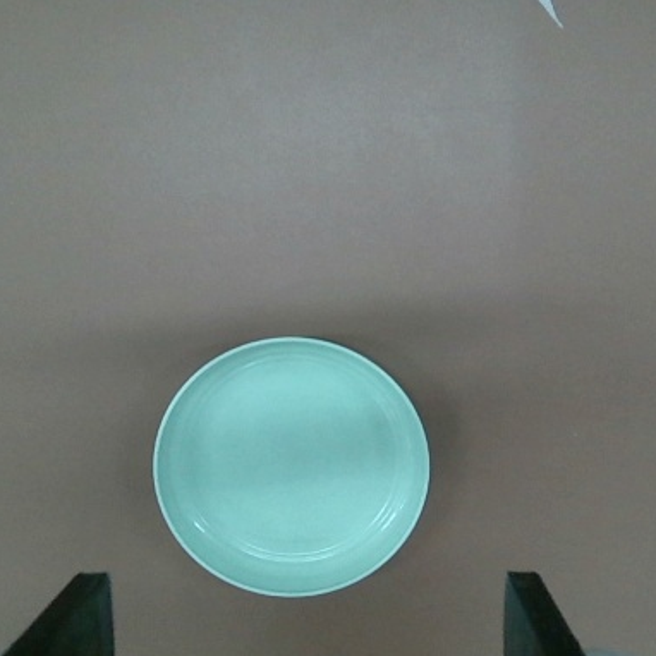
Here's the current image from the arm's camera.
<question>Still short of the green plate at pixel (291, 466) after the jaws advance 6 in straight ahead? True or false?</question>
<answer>true</answer>
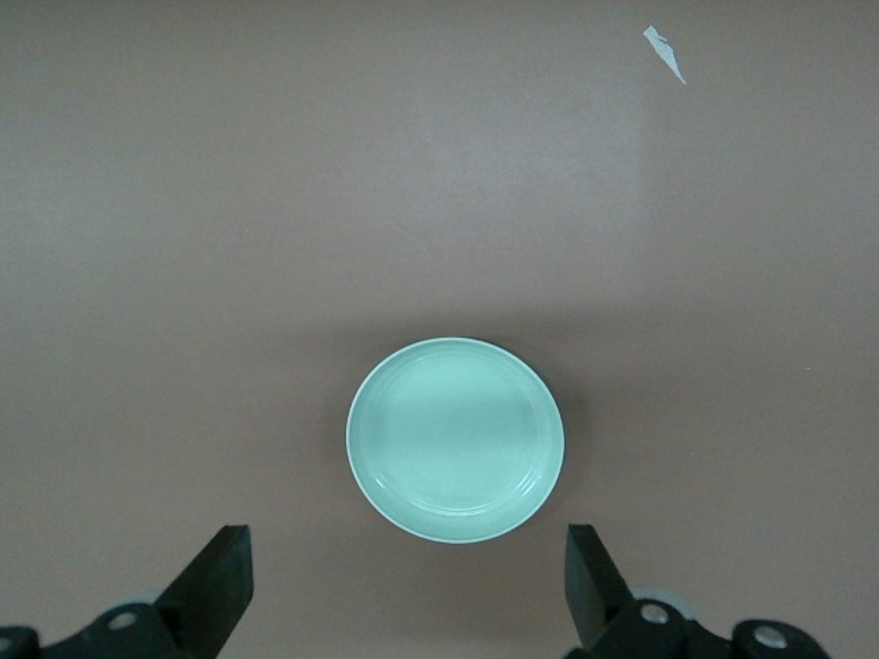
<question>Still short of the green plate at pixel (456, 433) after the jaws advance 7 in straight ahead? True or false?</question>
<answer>true</answer>
